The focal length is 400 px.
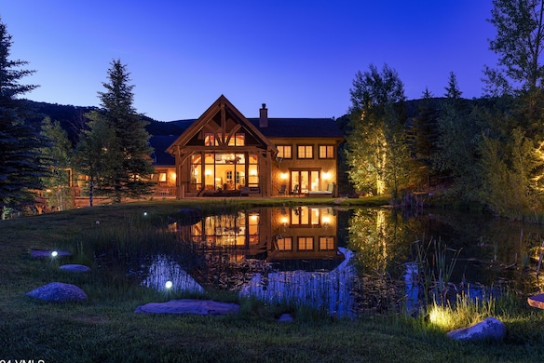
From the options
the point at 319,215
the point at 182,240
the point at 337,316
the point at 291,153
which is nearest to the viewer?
the point at 337,316

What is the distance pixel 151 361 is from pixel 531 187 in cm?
1908

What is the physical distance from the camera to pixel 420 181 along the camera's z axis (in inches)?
1318

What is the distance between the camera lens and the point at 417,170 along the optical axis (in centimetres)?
3176

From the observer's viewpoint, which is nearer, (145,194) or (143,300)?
(143,300)

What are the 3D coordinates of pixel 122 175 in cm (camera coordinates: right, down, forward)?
(-844, -34, 2254)

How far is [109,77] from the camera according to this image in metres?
23.3

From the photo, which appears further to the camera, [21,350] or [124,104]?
[124,104]

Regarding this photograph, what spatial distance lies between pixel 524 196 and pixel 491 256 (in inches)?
369

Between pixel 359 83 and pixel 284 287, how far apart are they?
2831 centimetres

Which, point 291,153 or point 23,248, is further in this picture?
point 291,153

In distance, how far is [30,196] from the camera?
53.7ft

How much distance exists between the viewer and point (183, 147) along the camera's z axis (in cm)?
2771

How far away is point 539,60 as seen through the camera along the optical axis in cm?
2053

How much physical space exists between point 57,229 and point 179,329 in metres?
9.16

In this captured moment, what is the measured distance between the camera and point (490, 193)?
785 inches

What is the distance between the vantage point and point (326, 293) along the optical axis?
6559mm

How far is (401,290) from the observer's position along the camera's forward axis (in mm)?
6890

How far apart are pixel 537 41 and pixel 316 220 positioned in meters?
15.0

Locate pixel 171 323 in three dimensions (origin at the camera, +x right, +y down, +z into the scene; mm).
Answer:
(-1093, 1551, 4341)

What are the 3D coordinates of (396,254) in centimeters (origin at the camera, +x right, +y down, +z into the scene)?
(317, 186, 1008)

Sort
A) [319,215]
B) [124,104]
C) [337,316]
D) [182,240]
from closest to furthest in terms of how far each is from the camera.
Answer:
[337,316]
[182,240]
[319,215]
[124,104]

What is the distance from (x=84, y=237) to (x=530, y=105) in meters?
20.8
